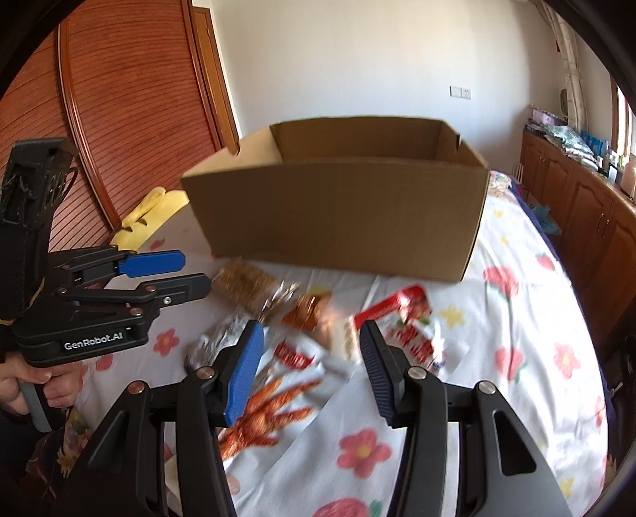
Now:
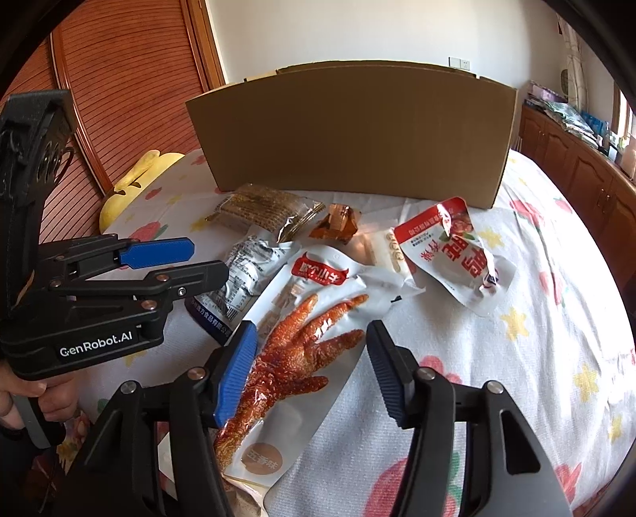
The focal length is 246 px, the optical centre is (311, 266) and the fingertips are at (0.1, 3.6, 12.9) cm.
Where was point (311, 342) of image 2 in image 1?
[270, 413]
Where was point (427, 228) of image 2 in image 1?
[385, 315]
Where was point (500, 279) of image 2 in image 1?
[447, 363]
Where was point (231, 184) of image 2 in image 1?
[224, 251]
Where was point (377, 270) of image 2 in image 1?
[333, 358]
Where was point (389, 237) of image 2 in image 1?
[347, 326]
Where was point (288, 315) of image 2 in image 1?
[259, 390]
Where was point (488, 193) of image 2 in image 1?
[456, 271]
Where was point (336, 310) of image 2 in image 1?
[293, 391]
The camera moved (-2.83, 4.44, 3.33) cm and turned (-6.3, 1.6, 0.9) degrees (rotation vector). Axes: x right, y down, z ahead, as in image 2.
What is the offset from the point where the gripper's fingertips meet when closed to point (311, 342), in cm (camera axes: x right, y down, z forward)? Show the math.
Same point in image 1: (270, 413)
Lens distortion: too large to triangulate
Depth by eye ≈ 11.0 cm
Right of the camera ≈ 0.0 cm
Down from the camera ≈ 3.6 cm
Offset = (right, down, depth) - fingertips = (0.0, 3.6, 11.0) - (0.1, 3.6, 12.9) = (-0.1, 0.0, -1.9) cm
If I closed now, would that point be between the fingertips? yes
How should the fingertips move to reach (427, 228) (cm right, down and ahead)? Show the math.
Same point in image 1: (385, 315)
Lens distortion: too large to triangulate
Depth by eye ≈ 15.9 cm
Right of the camera ≈ 8.2 cm
Down from the camera ≈ -2.6 cm
Offset = (right, down, depth) - fingertips = (8.2, -2.6, 15.9) - (0.1, 3.6, 12.9) = (8.1, -6.2, 3.0) cm
If I closed now, would that point be between the fingertips? no
